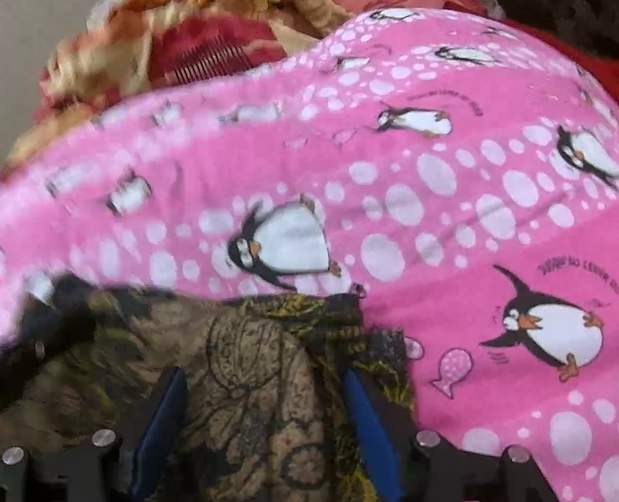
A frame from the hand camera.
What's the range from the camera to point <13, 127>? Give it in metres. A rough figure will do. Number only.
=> 0.92
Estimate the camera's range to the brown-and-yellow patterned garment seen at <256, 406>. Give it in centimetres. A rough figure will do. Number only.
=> 10
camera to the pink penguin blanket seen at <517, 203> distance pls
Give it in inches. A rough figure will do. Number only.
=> 5
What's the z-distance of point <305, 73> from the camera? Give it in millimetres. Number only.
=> 287
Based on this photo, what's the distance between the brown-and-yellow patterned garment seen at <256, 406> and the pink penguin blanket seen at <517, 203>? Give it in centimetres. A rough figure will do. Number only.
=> 14
